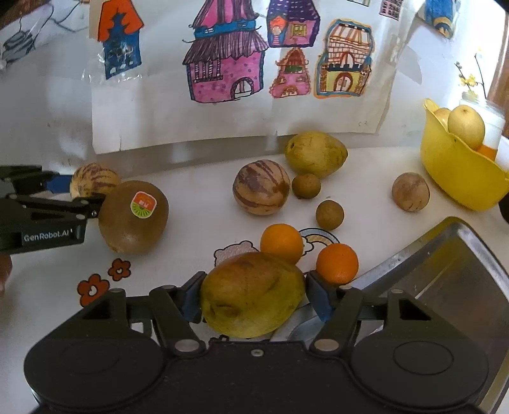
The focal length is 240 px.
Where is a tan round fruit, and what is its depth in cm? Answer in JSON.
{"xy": [262, 183], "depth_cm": 19.1}
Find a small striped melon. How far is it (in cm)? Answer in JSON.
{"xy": [92, 178], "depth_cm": 17.2}
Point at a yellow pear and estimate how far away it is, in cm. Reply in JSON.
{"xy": [317, 153], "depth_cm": 23.3}
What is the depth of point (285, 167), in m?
0.274
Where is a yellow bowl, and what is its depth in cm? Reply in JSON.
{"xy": [451, 157], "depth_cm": 22.8}
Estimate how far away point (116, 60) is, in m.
0.151
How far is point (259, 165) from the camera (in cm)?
19.8
